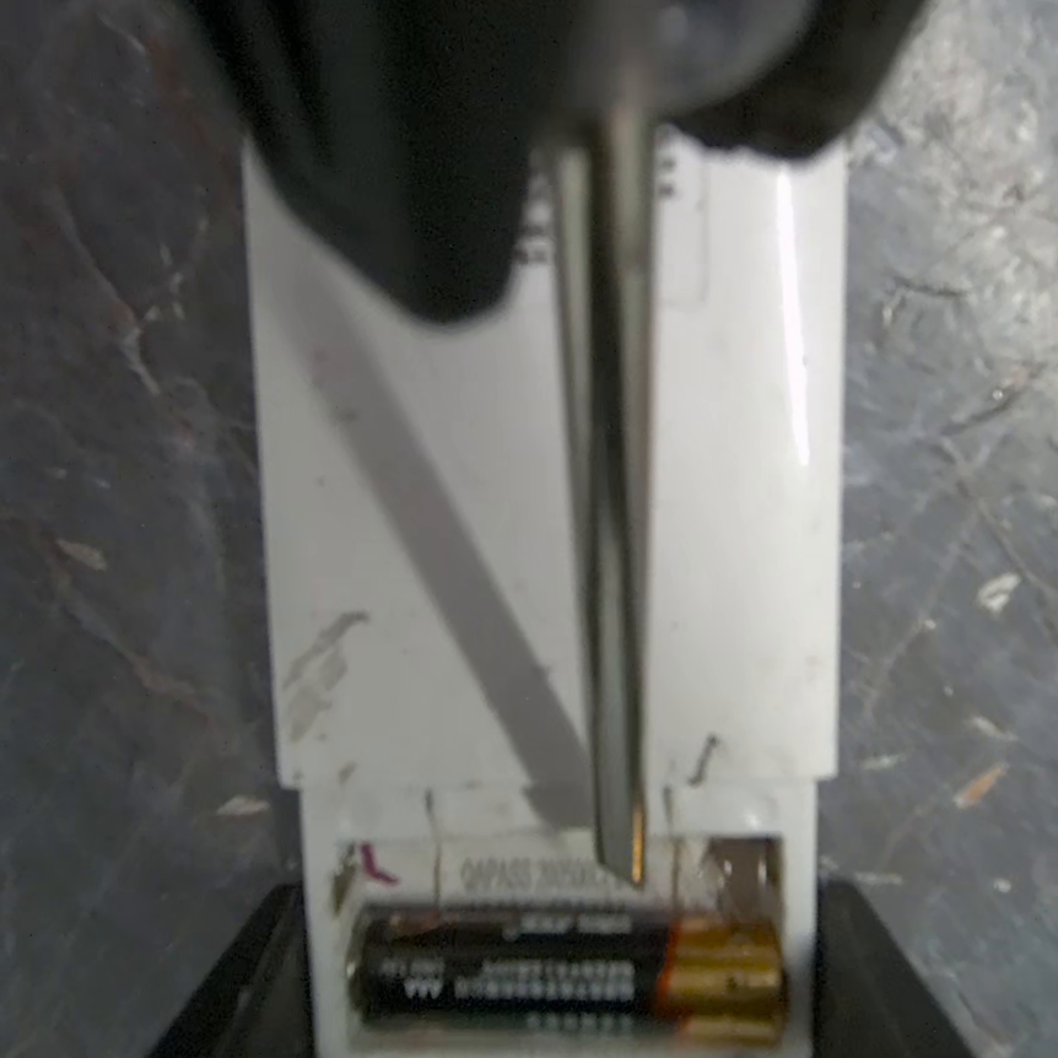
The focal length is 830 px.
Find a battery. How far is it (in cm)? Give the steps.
Location: (584, 972)
Edges: (351, 960), (783, 981)
Span in the image = sqrt((783 - 351)^2 + (981 - 960)^2) = 433 px
Actual span ≈ 4.6 cm
Distance from the camera = focal length * actual span / span in the image = 830 * 4.6 / 433 = 8.8 cm
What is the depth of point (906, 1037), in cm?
7.0
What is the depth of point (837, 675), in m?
0.09
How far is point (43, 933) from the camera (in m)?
0.10
